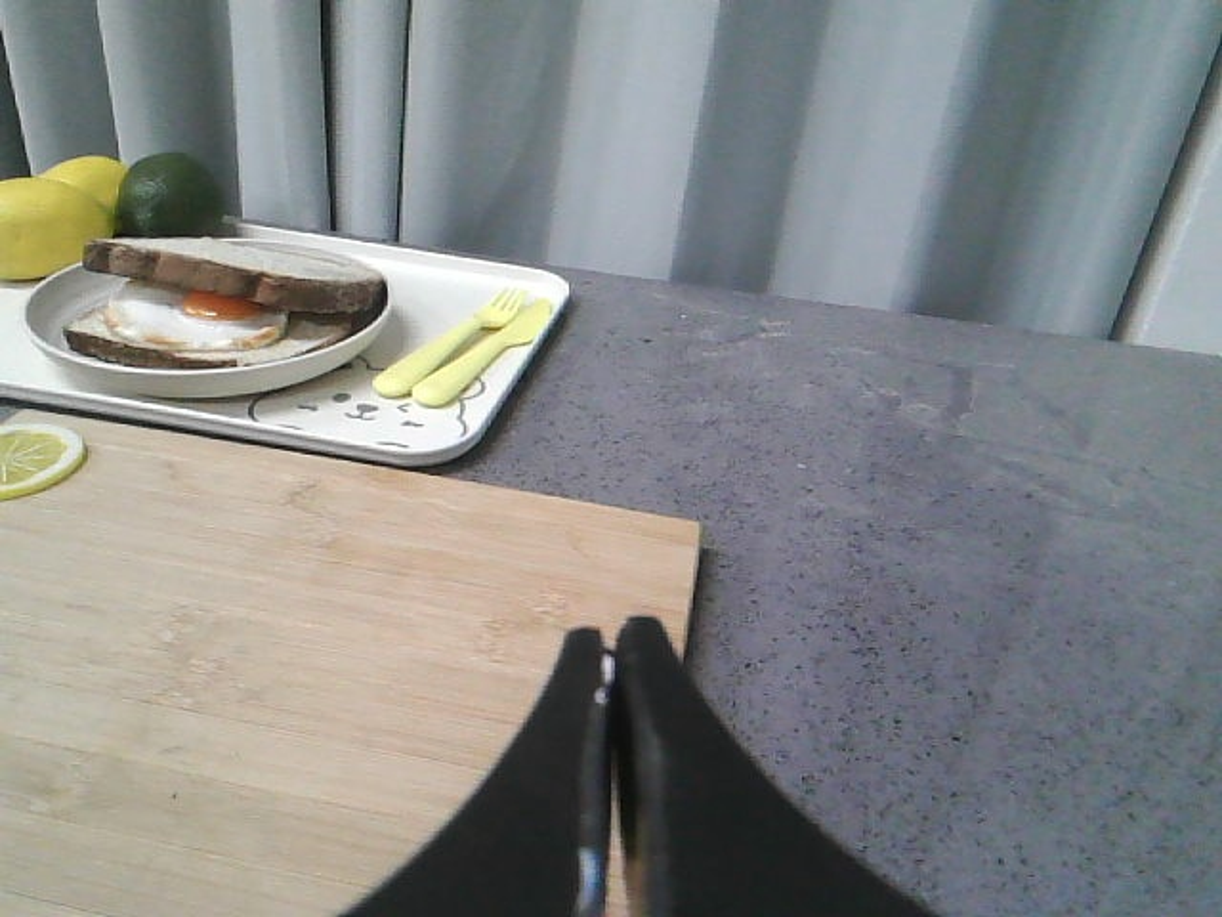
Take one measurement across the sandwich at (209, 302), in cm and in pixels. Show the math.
Actual span ≈ 15.4 cm
Edges: (104, 302), (384, 302)
Span in the image = 384 - 104 = 280 px
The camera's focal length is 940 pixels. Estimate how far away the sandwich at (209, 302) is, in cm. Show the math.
Depth = focal length * actual span / span in the image = 940 * 15.4 / 280 = 51.7 cm
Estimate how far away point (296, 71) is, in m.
0.70
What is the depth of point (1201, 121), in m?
0.63
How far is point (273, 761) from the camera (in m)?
0.29
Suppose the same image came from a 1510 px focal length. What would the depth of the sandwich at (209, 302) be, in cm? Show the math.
Depth = focal length * actual span / span in the image = 1510 * 15.4 / 280 = 83.0 cm
